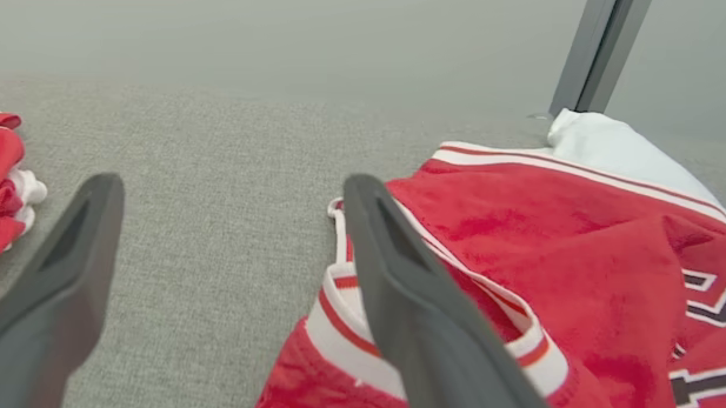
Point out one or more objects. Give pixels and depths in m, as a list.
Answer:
- garment (617, 310): 0.238 m

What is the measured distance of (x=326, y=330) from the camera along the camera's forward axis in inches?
6.99

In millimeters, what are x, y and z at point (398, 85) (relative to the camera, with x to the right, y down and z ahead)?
(43, -146, 720)

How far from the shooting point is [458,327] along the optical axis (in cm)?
7.7

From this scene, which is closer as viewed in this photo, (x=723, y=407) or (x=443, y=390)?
(x=443, y=390)

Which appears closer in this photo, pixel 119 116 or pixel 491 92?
pixel 119 116

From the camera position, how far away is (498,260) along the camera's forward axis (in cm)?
26.8

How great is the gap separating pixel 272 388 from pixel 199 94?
282 mm

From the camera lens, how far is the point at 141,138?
0.335 metres

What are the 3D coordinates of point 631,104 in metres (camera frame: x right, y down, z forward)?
(0.312, -0.120, 0.737)

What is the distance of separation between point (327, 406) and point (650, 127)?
0.683m

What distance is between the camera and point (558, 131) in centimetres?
39.9

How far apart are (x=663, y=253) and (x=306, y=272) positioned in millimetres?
141

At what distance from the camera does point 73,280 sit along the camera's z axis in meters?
0.076

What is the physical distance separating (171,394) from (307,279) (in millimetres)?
77

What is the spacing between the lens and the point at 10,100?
1.196 feet

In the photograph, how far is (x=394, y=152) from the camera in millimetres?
363

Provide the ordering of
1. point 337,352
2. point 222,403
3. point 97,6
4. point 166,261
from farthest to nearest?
point 97,6, point 166,261, point 222,403, point 337,352
